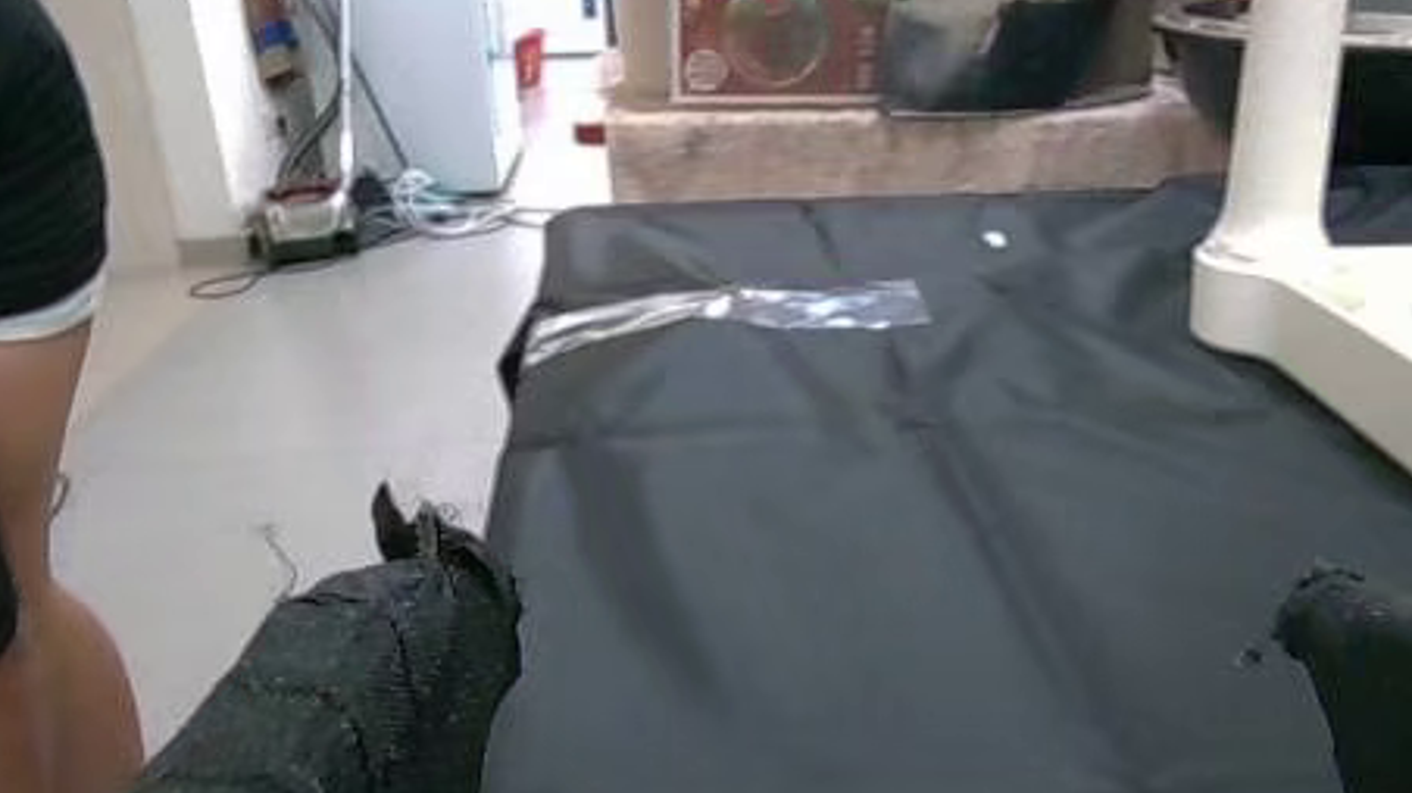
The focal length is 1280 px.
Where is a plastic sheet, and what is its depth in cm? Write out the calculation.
Pixel: (882, 304)
Endpoints: (529, 337), (920, 296)
Size in the image = sqrt((920 - 529)^2 + (337 - 296)^2) = 393 px
Actual size: about 17.0 cm
Distance from the camera = focal length * actual size / size in the image = 1280 * 17.0 / 393 = 55.4 cm
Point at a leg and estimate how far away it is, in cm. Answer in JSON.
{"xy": [7, 391], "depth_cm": 90.8}
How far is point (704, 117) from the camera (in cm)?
105.0
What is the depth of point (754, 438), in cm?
42.1
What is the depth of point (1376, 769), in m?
0.093
